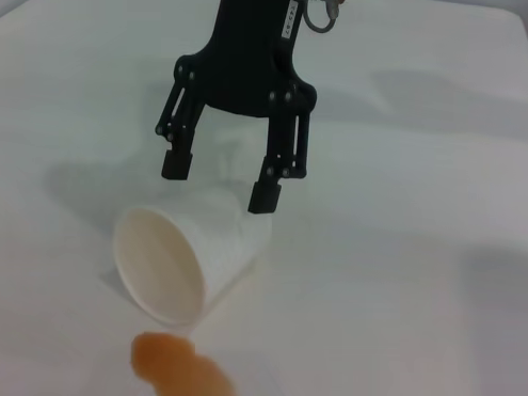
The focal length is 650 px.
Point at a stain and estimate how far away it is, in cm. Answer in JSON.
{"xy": [165, 361], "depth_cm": 36.2}
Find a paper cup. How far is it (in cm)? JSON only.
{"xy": [168, 268], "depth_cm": 39.1}
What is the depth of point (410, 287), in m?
0.420
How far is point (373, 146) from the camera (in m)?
0.563
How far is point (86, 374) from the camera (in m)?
0.353
